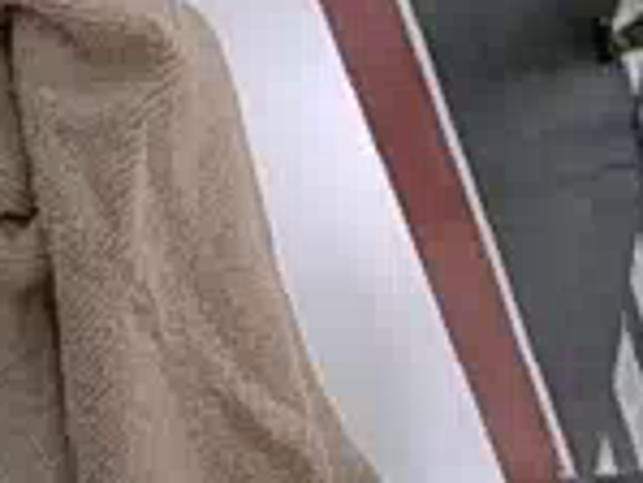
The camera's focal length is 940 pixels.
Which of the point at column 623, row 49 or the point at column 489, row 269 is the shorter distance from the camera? the point at column 489, row 269
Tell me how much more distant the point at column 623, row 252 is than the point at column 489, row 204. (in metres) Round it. 1.9 meters
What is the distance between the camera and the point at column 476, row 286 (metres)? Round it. 3.1 meters
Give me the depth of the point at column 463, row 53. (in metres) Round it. 3.5 meters
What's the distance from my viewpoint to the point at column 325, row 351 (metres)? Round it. 0.5 meters
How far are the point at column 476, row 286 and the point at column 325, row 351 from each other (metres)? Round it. 2.7 meters
